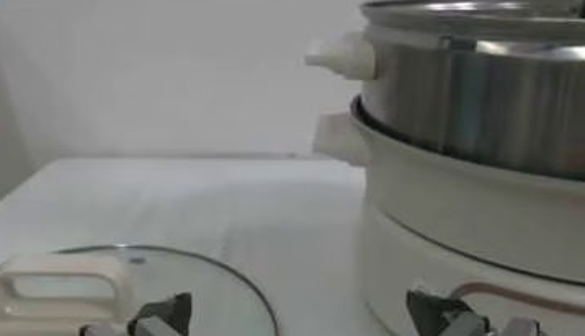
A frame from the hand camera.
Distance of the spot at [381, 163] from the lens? Approximately 0.350 metres.
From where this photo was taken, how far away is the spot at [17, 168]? Close to 0.768 metres.
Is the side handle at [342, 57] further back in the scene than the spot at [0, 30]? Nope.
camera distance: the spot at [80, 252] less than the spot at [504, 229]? Nope.
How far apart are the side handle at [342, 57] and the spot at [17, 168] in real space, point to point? The distance is about 0.610 metres.
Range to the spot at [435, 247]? Estimated at 0.320 metres.
